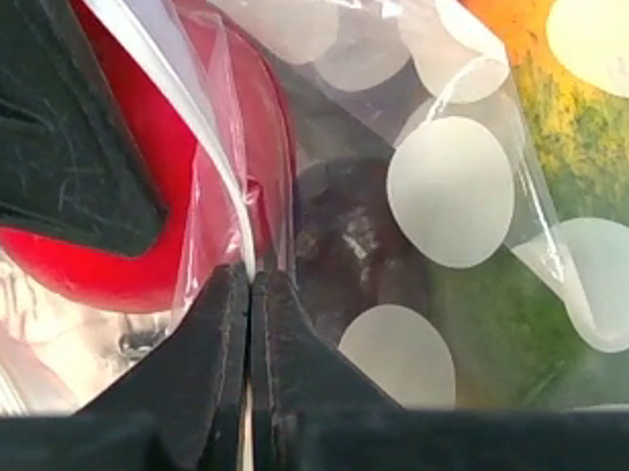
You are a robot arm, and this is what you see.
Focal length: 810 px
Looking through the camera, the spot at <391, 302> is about 6 inches away.
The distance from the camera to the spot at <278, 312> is 5 inches.
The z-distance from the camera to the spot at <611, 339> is 6 inches.
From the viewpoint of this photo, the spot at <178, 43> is 5 inches away.
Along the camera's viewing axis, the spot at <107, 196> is 6 inches out.
